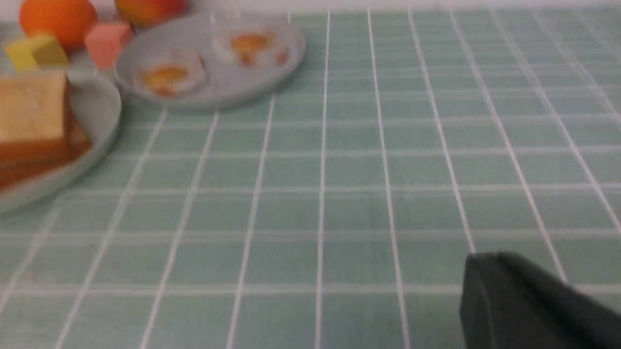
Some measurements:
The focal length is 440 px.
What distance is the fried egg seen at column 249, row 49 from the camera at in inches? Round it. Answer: 19 inches.
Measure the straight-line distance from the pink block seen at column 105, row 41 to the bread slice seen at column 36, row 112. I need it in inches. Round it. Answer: 5 inches.
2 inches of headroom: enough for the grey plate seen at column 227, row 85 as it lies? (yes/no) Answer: Yes.
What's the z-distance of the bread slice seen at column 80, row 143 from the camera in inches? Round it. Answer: 14 inches.
